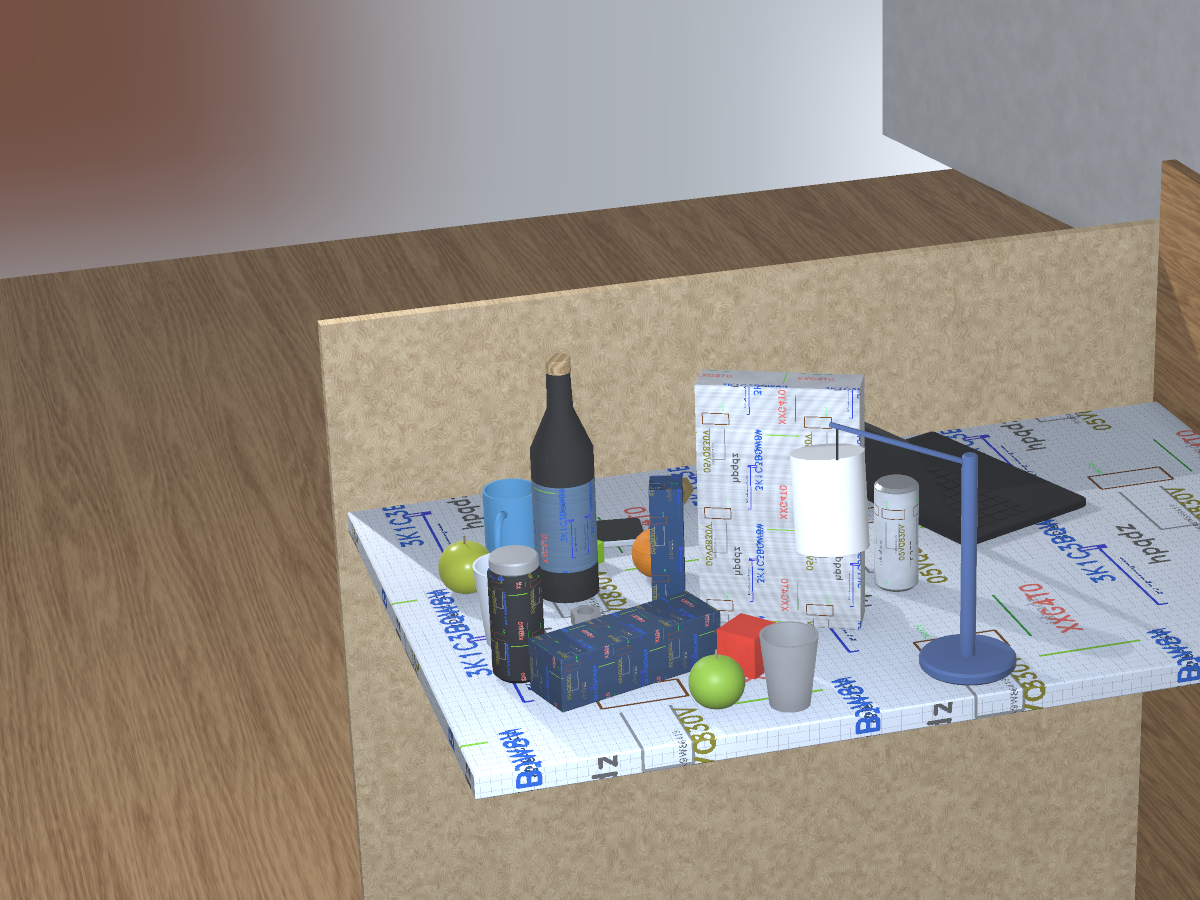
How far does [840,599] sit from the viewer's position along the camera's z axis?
3.436 metres

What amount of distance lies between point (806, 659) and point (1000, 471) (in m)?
0.705

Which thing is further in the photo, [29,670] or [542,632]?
[29,670]

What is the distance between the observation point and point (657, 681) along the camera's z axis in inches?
131.44

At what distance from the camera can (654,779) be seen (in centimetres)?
414.2

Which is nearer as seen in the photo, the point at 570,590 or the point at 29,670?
the point at 570,590

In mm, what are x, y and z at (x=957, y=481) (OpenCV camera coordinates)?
(462, 41, 3812)

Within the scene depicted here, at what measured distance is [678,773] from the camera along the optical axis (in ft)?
13.611

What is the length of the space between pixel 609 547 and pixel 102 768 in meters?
1.810

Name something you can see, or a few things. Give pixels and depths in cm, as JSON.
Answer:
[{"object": "can", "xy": [896, 533], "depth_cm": 350.6}]

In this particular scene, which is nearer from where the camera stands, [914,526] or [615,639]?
[615,639]

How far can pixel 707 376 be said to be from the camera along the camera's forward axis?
3391mm

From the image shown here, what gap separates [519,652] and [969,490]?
0.537 metres

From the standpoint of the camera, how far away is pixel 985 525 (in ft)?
12.079

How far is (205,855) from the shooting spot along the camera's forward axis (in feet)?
16.099

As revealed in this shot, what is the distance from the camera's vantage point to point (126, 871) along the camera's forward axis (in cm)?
486.8

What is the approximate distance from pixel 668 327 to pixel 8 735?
1.968 meters

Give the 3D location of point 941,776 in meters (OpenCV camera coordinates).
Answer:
(0.494, 0.472, 4.265)
